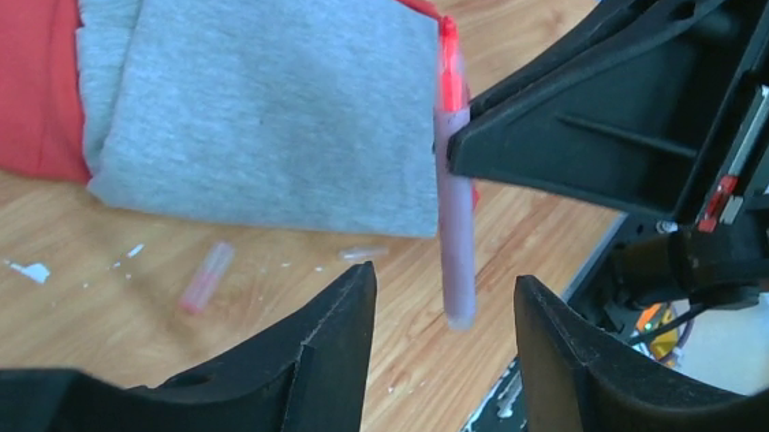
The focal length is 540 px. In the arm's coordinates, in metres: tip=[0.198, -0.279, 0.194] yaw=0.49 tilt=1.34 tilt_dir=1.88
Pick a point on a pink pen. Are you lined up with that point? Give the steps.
Pink pen: at (451, 110)
Where the gripper would land if lowered vertically: (235, 352)
Offset right in the picture ≈ -0.009 m (as if seen from straight overhead; perspective puts the point's pixel right of the landing spot)
Offset up in the picture ≈ 0.045 m
Picture right, in the arm's axes = (cos(yaw), sin(yaw)) = (cos(0.49), sin(0.49)) = (0.882, 0.471)
Picture up, in the arm's axes = (-sin(yaw), cos(yaw)) = (-0.471, 0.882)
Move = offset right × picture right + offset up × picture up = -0.009 × (0.882, 0.471) + 0.045 × (-0.471, 0.882) = (-0.029, 0.035) m
Target = tip + move = (0.198, -0.279) + (-0.029, 0.035) = (0.169, -0.244) m
Length of the move = √((-0.029)² + 0.035²) = 0.045 m
Lined up (within 0.02 m)? 0.045 ≥ 0.02, so no
